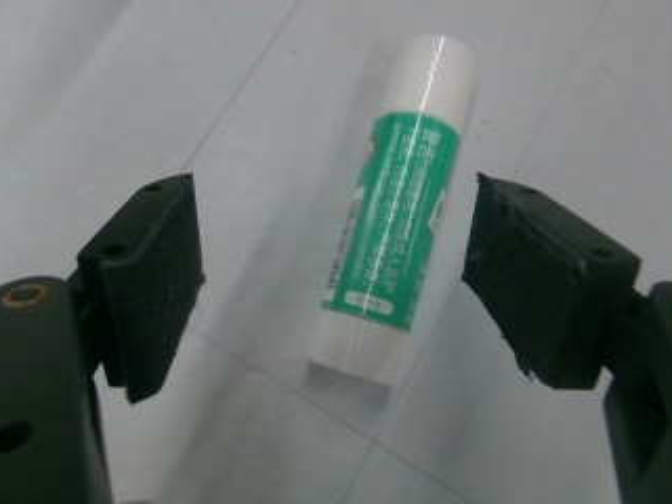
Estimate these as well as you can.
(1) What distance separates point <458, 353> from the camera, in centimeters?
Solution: ~14.0 cm
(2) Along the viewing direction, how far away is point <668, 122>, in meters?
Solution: ~0.159 m
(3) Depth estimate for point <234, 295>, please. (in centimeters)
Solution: ~13.7 cm
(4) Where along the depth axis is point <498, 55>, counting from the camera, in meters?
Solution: ~0.158 m
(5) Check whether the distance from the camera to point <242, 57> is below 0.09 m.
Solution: no
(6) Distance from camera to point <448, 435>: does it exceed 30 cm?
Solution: no
